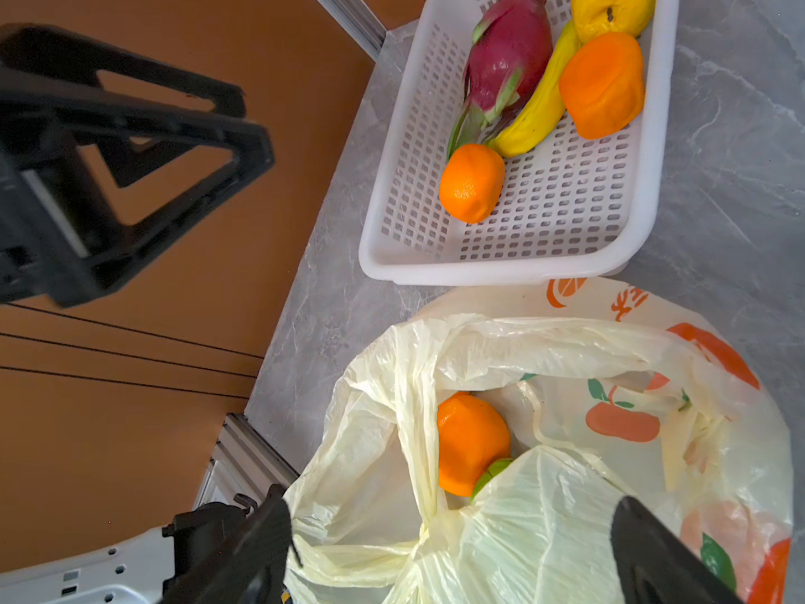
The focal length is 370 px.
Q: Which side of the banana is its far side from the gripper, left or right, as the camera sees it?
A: Right.
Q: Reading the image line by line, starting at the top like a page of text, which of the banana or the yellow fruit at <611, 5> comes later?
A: The banana.
